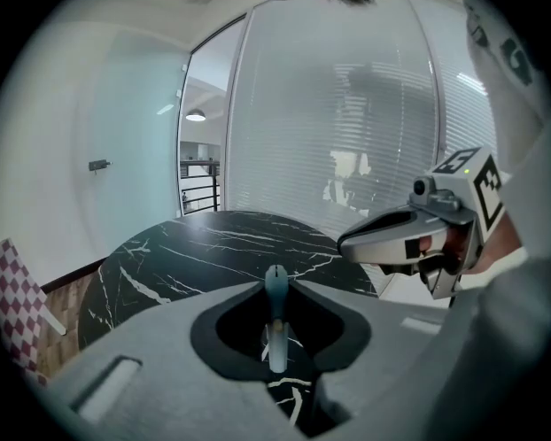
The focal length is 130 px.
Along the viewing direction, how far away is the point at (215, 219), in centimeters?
About 60 cm.

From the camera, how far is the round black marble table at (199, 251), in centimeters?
About 38 cm.

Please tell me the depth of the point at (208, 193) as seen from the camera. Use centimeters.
About 221 cm.

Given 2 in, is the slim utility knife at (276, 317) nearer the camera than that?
No.

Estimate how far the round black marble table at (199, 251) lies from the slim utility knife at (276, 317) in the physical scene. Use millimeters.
About 367 mm.

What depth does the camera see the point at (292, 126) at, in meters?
About 0.57 m.

